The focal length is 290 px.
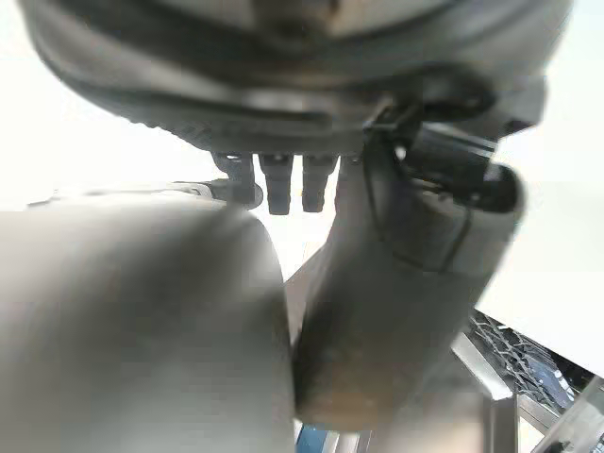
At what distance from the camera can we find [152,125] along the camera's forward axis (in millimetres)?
70

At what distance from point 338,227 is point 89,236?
0.057 meters

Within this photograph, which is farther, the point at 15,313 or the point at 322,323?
the point at 322,323

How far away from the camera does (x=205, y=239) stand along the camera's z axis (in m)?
0.076

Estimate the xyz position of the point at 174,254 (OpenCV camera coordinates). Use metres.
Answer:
(-0.035, 0.004, 0.071)

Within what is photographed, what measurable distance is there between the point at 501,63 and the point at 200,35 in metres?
0.058

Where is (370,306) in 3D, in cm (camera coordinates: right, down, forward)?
(1.3, 1.5, 6.4)

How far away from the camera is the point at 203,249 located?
0.074 m

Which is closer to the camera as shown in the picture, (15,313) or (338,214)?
(15,313)

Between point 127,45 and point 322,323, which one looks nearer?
point 127,45

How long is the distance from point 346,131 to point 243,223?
0.044 metres

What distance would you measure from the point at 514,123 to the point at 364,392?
0.244 ft

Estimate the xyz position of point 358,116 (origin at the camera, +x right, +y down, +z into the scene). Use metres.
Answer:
(0.009, -0.026, 0.061)

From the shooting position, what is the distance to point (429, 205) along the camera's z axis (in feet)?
0.170

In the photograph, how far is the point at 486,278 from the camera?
0.060 meters

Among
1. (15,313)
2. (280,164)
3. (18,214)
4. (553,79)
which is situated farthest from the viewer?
(553,79)

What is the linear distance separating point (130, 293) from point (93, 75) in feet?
0.149

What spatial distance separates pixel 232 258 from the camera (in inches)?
3.07

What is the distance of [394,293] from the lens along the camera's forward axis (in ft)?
0.200

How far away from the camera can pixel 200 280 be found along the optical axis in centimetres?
7.0

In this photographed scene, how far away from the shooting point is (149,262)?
0.225 ft

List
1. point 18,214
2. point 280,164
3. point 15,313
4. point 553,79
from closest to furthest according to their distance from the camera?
point 15,313
point 18,214
point 280,164
point 553,79

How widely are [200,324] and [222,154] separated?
0.249 feet
